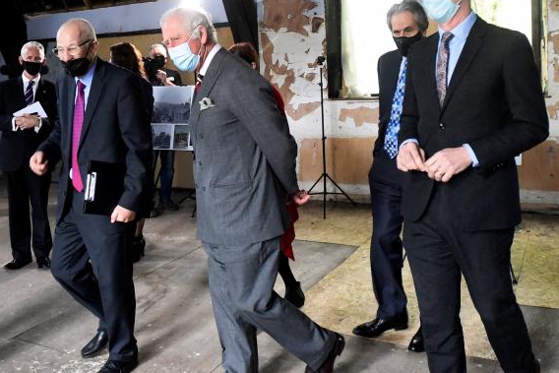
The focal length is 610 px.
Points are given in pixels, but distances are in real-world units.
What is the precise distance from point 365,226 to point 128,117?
3.53 metres

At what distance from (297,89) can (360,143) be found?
3.08ft

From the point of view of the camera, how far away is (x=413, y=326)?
3.65 meters

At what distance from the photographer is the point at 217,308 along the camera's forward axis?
9.04 ft

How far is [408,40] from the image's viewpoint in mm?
3303

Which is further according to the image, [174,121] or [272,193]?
[174,121]

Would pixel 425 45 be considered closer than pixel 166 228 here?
Yes

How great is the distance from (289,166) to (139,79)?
1012mm

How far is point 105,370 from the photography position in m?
3.07

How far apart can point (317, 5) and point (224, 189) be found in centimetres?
460

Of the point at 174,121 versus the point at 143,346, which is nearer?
the point at 143,346

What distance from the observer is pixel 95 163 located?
9.33ft

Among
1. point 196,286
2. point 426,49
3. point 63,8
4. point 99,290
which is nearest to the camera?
point 426,49

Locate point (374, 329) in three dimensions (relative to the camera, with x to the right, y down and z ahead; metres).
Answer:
(0.51, 0.76, 3.53)

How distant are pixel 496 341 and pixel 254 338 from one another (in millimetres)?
1003

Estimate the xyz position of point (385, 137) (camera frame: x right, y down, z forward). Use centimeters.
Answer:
(56, -27, 330)

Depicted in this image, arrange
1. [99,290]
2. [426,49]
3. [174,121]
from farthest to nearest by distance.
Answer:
[174,121] → [99,290] → [426,49]

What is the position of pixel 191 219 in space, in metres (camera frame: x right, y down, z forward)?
(-0.92, 0.33, 6.35)

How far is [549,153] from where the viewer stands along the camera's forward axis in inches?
237

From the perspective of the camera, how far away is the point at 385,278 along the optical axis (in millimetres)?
3495

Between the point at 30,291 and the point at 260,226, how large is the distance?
2.51 metres

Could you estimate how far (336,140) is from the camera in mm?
6906

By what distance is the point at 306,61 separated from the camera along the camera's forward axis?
680cm
